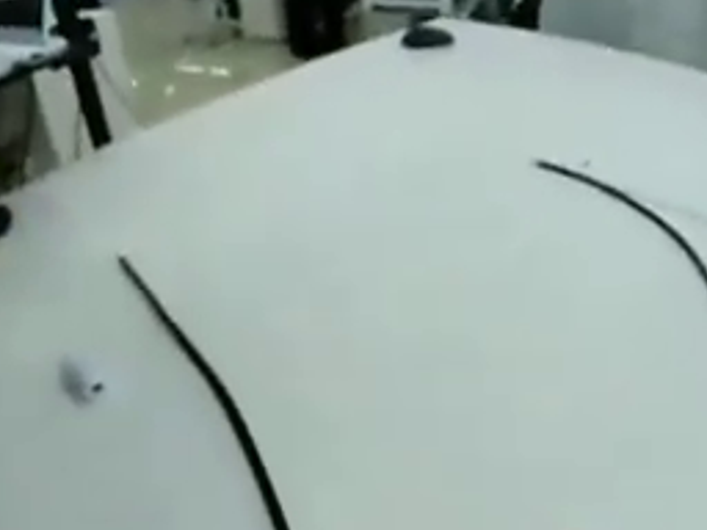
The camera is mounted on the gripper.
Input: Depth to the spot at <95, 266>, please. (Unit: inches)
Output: 18.0 in.
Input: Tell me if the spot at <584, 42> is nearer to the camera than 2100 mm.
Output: Yes.
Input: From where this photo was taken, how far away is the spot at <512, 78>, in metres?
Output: 0.840 m.
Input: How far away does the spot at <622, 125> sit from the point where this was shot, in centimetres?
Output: 68.1 cm.
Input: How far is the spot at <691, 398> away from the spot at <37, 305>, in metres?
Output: 0.477 m.
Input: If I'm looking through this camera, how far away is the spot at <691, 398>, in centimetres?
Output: 31.9 cm.
